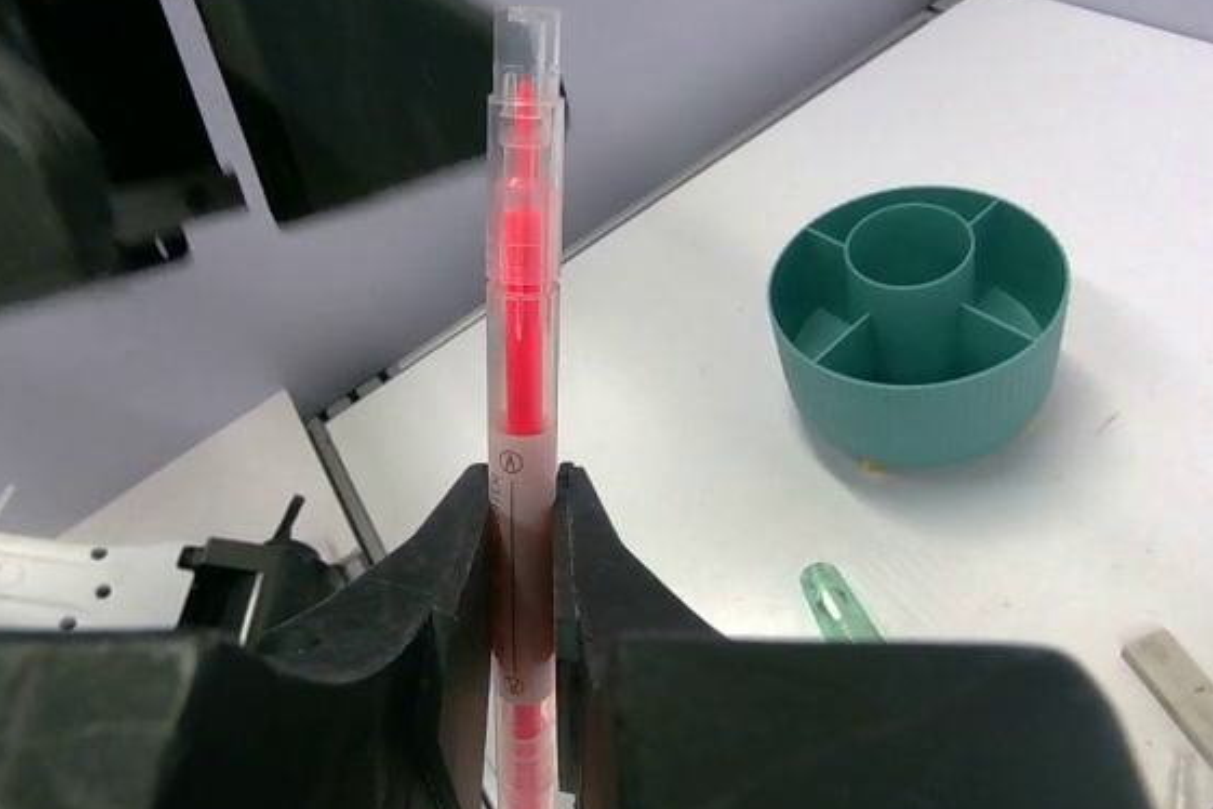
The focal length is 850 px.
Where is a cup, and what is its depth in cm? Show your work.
Pixel: (930, 418)
Edges: (772, 328), (1064, 328)
Apparent size = 1064 - 772 = 292 px
True size: about 14.8 cm
Distance from the camera = focal length * true size / apparent size = 850 * 14.8 / 292 = 43.1 cm
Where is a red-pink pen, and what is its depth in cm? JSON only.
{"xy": [524, 256], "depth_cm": 11.1}
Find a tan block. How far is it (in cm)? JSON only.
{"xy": [1172, 688], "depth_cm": 36.5}
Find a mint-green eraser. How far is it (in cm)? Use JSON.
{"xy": [840, 602], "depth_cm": 43.9}
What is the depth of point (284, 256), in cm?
64.5
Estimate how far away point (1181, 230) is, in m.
0.521
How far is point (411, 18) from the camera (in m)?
0.122
